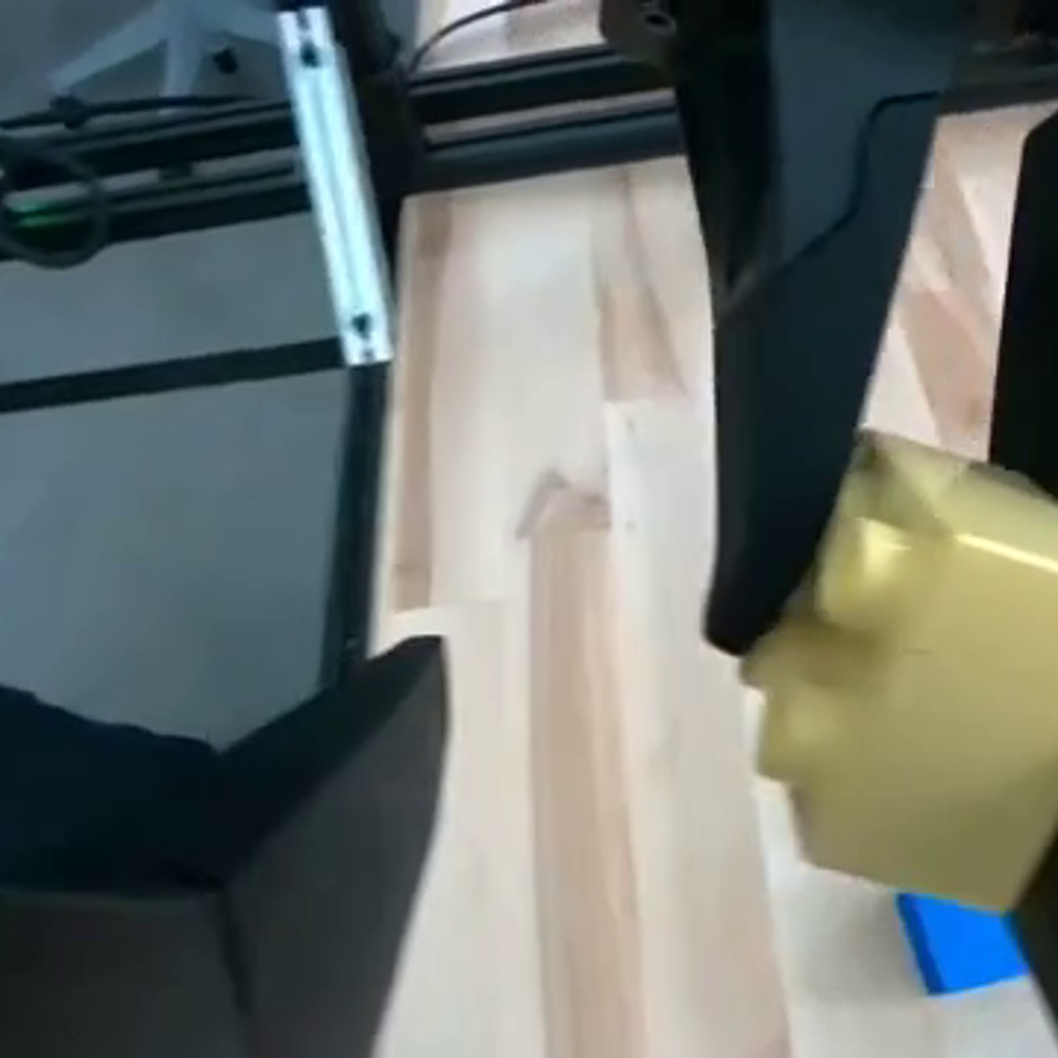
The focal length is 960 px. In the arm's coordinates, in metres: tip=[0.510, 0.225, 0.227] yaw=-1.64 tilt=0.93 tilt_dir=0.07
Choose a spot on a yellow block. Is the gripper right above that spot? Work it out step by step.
Yellow block: pixel (944, 674)
Where the gripper would land: (719, 684)
Offset right in the picture ≈ 0.020 m
Offset up in the picture ≈ -0.013 m
Picture right, in the arm's axes = (cos(yaw), sin(yaw)) = (cos(-1.64), sin(-1.64)) = (-0.069, -0.998)
Picture up, in the arm's axes = (-sin(yaw), cos(yaw)) = (0.998, -0.069)
Move = offset right × picture right + offset up × picture up = 0.020 × (-0.069, -0.998) + (-0.013) × (0.998, -0.069) = (-0.014, -0.019) m
Goal = tip + move = (0.510, 0.225) + (-0.014, -0.019) = (0.496, 0.206) m
Length of the move = √((-0.014)² + (-0.019)²) = 0.024 m
Lined up (within 0.02 m)? 0.024 ≥ 0.02, so no
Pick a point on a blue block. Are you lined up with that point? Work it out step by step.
Blue block: pixel (965, 950)
Where the gripper would land: (719, 684)
Offset right in the picture ≈ 0.048 m
Offset up in the picture ≈ -0.003 m
Picture right, in the arm's axes = (cos(yaw), sin(yaw)) = (cos(-1.64), sin(-1.64)) = (-0.069, -0.998)
Picture up, in the arm's axes = (-sin(yaw), cos(yaw)) = (0.998, -0.069)
Move = offset right × picture right + offset up × picture up = 0.048 × (-0.069, -0.998) + (-0.003) × (0.998, -0.069) = (-0.006, -0.048) m
Goal = tip + move = (0.510, 0.225) + (-0.006, -0.048) = (0.504, 0.177) m
Length of the move = √((-0.006)² + (-0.048)²) = 0.048 m
Lined up (within 0.02 m)? 0.048 ≥ 0.02, so no
